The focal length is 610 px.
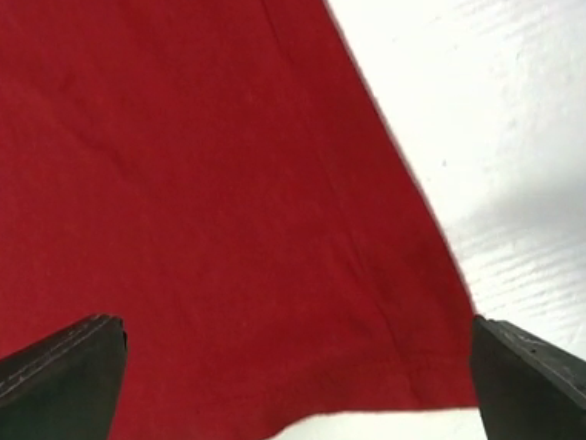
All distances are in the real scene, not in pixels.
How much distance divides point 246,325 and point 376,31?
145 mm

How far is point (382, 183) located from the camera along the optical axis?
24.4 cm

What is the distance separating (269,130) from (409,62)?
65 mm

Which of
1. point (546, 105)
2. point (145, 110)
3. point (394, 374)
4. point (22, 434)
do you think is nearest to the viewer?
point (22, 434)

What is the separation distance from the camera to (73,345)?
111 mm

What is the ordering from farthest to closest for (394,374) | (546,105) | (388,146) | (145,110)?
(145,110), (394,374), (388,146), (546,105)

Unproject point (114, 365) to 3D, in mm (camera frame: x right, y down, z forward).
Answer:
(-38, 31, 129)

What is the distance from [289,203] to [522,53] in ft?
0.361

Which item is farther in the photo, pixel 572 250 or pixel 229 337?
pixel 229 337

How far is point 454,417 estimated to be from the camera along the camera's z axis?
255 millimetres

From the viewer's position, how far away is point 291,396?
286mm

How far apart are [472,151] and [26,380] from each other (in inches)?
7.05

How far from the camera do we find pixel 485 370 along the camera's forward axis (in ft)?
0.405

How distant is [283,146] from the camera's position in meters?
0.258

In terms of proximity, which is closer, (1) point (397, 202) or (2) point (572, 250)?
(2) point (572, 250)

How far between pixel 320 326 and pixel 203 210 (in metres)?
0.076

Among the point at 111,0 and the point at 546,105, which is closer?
the point at 546,105

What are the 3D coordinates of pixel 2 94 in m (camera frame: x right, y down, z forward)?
(-0.156, -0.067, 0.323)

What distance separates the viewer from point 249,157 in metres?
0.266

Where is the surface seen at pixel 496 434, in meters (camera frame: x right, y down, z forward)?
(0.040, 0.042, 0.118)

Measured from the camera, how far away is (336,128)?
0.810ft

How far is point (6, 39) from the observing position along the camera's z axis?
31.2 centimetres

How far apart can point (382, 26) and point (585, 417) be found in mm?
181
